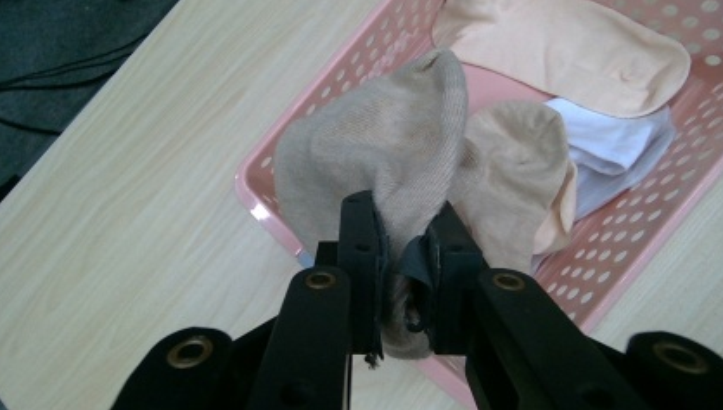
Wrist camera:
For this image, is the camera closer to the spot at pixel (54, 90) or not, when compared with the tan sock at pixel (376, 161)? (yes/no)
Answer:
no
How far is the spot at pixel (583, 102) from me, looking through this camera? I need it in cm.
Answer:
28.2 centimetres
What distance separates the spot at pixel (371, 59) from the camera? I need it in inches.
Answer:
10.5 inches
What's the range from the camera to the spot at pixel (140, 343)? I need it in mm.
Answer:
317 millimetres
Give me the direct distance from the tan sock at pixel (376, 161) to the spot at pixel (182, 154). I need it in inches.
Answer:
10.7 inches
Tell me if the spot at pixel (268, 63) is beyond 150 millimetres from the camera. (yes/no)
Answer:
yes
